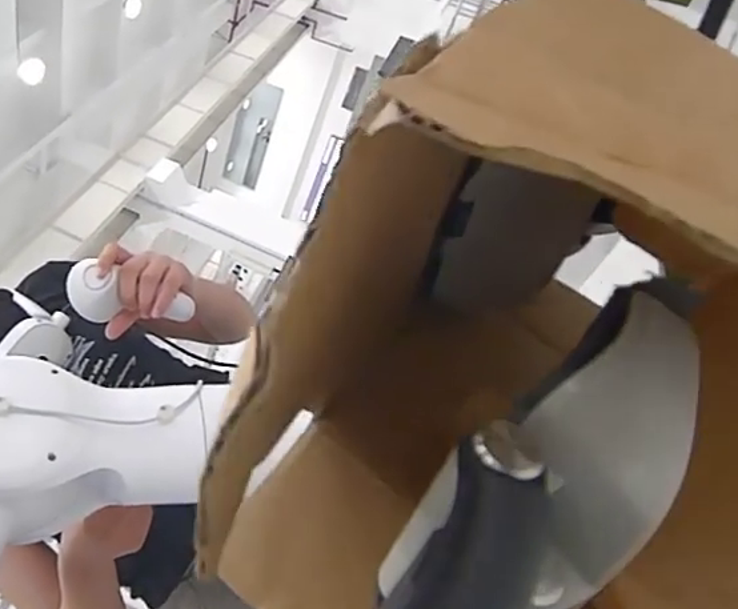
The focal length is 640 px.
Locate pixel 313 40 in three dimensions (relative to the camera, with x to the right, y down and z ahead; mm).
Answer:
(-462, -2397, 5645)

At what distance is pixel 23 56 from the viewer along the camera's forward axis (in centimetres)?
398.3

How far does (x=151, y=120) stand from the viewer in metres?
5.44

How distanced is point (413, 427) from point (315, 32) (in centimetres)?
603.6

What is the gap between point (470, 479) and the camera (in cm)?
8.4

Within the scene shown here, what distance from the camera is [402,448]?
15.1 cm

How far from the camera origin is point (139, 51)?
16.101 ft

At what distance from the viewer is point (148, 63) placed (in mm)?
5068

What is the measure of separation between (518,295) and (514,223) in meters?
0.02

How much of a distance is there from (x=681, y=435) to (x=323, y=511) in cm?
7.4

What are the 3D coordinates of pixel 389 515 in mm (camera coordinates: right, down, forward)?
(4, 45, 144)

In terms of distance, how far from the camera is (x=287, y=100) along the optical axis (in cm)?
573.0

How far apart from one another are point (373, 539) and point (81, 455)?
35.3 cm

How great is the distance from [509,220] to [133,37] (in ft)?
17.92

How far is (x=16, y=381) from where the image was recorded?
1.389 feet

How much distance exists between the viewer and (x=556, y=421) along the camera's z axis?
9.3 cm

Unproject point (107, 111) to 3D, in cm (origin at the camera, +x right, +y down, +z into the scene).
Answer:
(-213.3, -162.7, 487.7)

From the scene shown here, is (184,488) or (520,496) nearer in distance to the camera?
(520,496)
